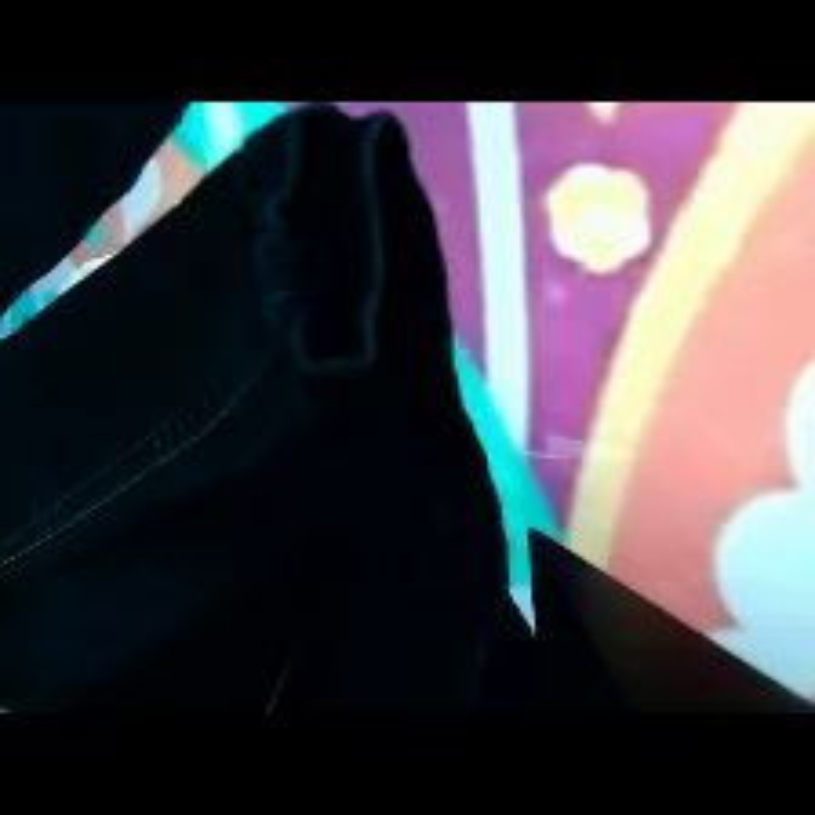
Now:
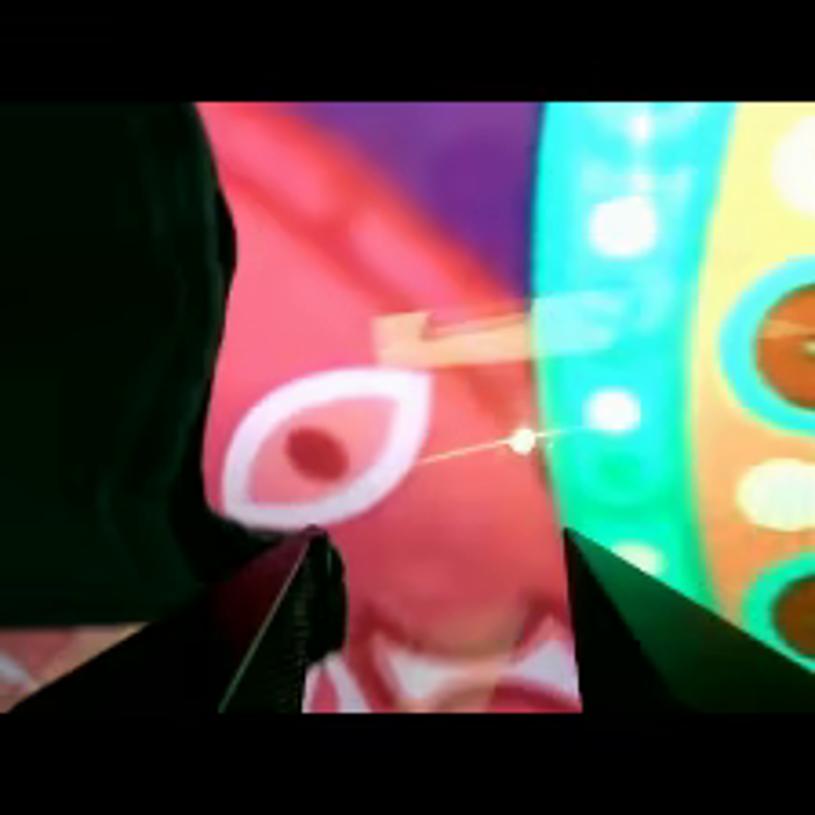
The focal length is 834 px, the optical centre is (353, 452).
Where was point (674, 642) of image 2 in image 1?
on the gripper
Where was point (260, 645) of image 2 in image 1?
on the gripper
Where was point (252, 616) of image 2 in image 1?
on the gripper
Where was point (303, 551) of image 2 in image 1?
on the gripper
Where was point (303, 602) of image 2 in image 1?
on the gripper
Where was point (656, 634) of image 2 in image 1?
on the gripper
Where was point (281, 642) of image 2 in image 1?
on the gripper
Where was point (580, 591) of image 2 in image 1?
on the gripper
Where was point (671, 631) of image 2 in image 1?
on the gripper
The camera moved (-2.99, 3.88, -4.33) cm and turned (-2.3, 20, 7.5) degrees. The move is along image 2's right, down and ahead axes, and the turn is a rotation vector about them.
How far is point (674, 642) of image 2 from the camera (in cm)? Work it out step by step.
In image 1: it moves with the camera, so can't triangulate
Depth by eye ≈ 11.5 cm
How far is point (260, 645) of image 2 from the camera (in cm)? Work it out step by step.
In image 1: it moves with the camera, so can't triangulate
Depth by eye ≈ 12.4 cm
